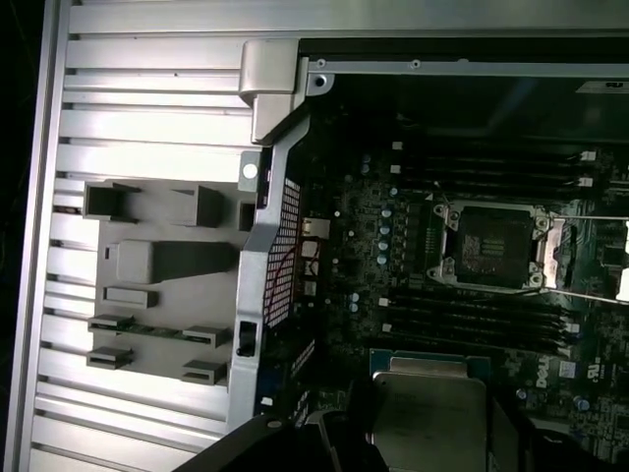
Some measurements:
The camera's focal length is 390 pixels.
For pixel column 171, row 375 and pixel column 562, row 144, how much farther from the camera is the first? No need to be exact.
73 millimetres
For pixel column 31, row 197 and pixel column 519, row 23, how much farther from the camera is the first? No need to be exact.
90 millimetres
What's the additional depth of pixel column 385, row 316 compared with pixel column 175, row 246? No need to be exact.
46 millimetres
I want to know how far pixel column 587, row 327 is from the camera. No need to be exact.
272 millimetres
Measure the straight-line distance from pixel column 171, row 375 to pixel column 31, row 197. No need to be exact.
221 millimetres
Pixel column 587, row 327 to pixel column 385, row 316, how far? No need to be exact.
140 millimetres
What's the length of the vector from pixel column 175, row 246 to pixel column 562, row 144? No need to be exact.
274 millimetres
